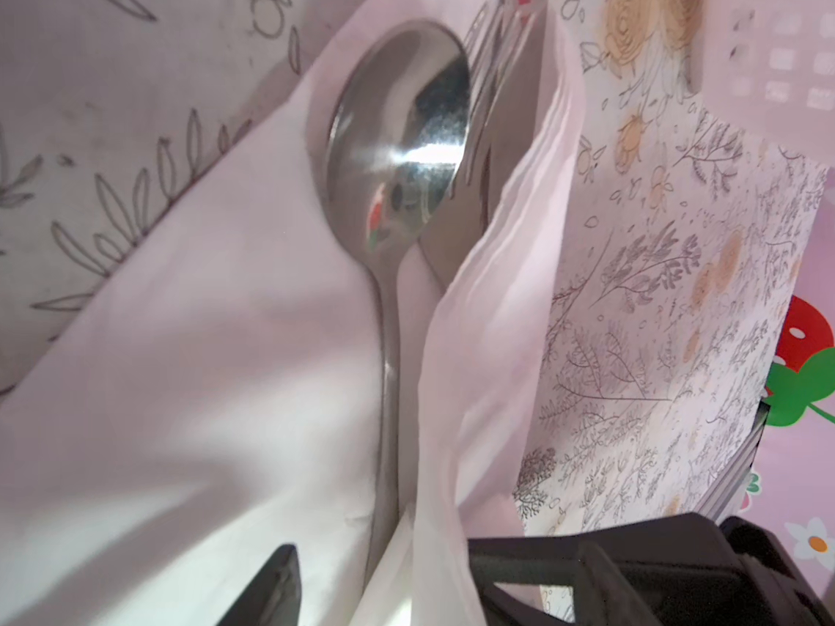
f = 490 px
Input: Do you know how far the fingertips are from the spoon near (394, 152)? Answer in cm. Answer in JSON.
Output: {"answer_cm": 7.8}
